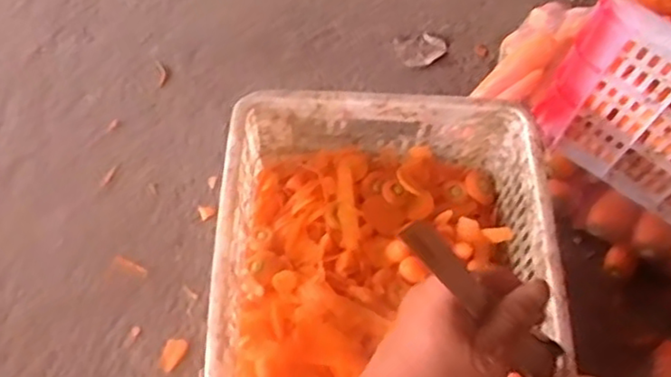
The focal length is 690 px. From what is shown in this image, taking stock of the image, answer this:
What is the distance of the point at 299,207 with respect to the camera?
883 millimetres

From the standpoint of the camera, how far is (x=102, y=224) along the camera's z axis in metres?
1.057

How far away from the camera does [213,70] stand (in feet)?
3.875

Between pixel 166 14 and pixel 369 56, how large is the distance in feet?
1.171

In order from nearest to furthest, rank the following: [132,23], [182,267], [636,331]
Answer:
[636,331], [182,267], [132,23]

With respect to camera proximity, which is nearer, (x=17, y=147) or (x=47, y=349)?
(x=47, y=349)

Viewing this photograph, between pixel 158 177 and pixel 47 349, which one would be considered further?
pixel 158 177

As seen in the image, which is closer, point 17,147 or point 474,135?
point 474,135

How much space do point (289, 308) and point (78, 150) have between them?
0.509 metres

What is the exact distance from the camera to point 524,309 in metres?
0.417

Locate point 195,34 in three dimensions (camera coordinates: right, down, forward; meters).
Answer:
(-0.236, -0.260, 1.197)

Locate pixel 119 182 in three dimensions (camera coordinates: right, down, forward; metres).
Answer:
(-0.333, -0.009, 1.083)

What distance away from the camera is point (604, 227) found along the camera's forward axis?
3.133ft

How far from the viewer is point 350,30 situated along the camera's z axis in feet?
3.872

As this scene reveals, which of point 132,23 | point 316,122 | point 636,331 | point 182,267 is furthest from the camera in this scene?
point 132,23

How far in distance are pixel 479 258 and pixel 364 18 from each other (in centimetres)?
53.1

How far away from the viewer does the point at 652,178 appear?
856mm

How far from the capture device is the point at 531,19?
3.494 feet

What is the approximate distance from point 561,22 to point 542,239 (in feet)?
1.500

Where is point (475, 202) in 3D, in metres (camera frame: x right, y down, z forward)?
(0.184, 0.018, 0.885)

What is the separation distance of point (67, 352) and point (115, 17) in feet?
1.876

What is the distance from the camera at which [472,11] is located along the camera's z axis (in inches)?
46.73

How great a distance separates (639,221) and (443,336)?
0.638 metres
